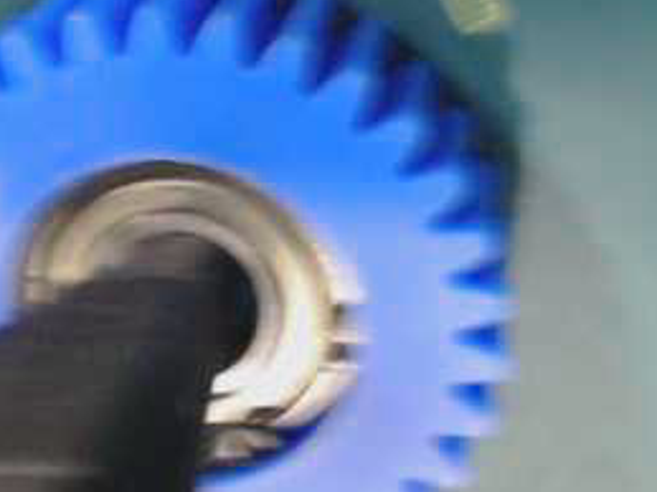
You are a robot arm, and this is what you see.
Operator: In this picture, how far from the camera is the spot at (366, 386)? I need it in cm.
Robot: 15.6cm.
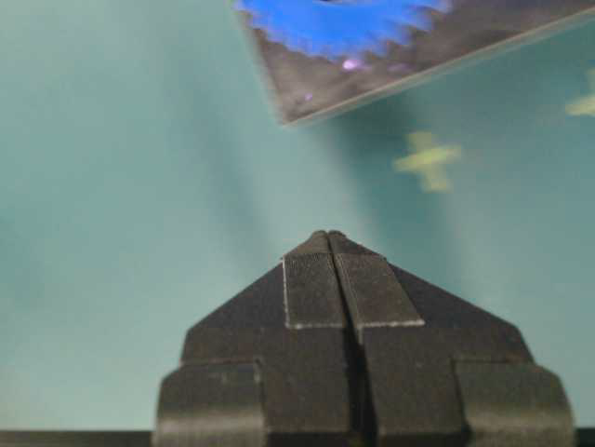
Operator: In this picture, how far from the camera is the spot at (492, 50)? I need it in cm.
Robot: 20.0cm.
